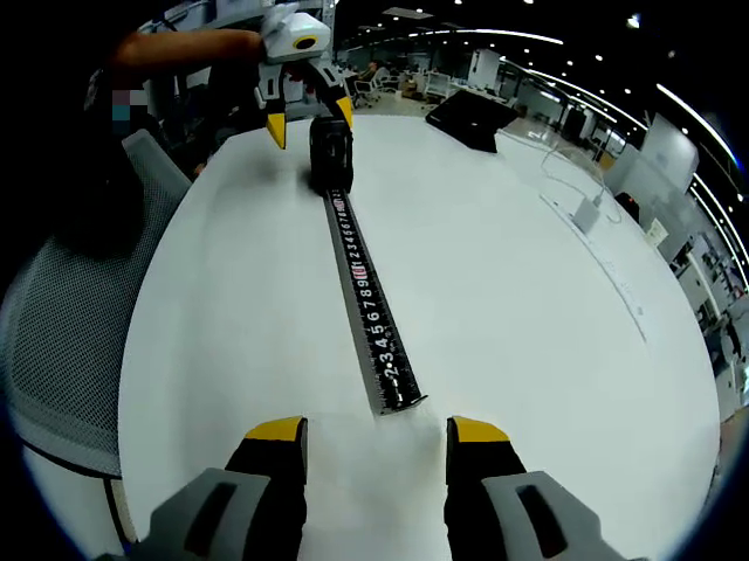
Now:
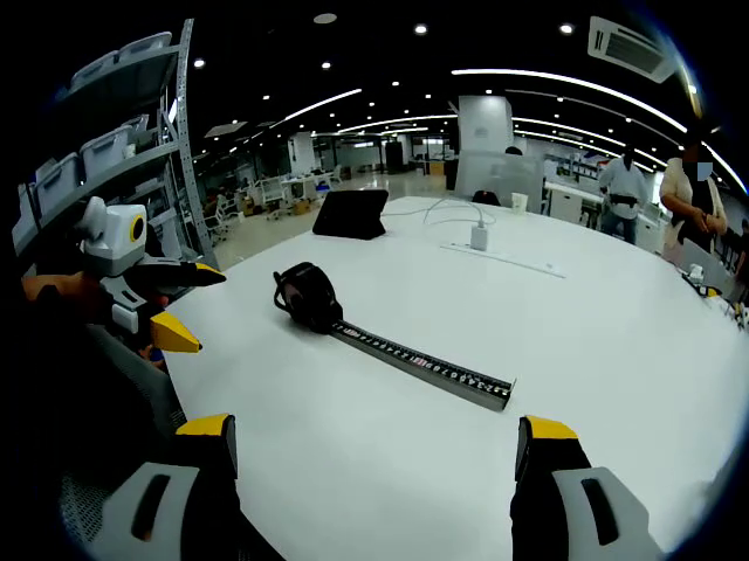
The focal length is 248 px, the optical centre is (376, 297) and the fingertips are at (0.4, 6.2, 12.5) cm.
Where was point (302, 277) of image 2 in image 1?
[322, 128]
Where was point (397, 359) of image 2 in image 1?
[345, 254]
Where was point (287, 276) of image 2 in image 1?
[315, 125]
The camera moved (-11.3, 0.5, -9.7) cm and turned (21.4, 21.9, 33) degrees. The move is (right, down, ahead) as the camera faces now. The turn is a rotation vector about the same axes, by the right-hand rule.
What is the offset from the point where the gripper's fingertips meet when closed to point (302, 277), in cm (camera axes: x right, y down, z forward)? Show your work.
In image 1: (322, 128)
Lens distortion: too large to triangulate
Depth ≈ 29.9 cm
Right of the camera ≈ -9.3 cm
Down from the camera ≈ -2.5 cm
From the fingertips = (right, down, depth) - fingertips = (-9.3, -2.5, 29.9) - (0.4, 6.2, 12.5) = (-9.7, -8.7, 17.4) cm
Is that point where the fingertips would close? no
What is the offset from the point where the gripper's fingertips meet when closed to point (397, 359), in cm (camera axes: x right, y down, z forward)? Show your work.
In image 1: (345, 254)
Lens distortion: small
Corrected for the turn = (345, 254) rotated by (-21.4, -21.9, -33) degrees = (247, 403)
Shift in x = 247 - 397 = -150 px
Pixels from centre = 247 - 376 = -129 px
Depth = (focal length · move right - pixels from centre · move ahead) / shift = (248 · (-11.3) - (-129) · (-9.7)) / (-150) = (-2802.4 - 1251.3) / (-150) = -4053.7 / (-150) = 27.0 cm
Right of the camera ≈ 2.3 cm
Down from the camera ≈ 6.9 cm
From the fingertips = (right, down, depth) - fingertips = (2.3, 6.9, 27.0) - (0.4, 6.2, 12.5) = (1.9, 0.7, 14.5) cm
Is that point where the fingertips would close? no
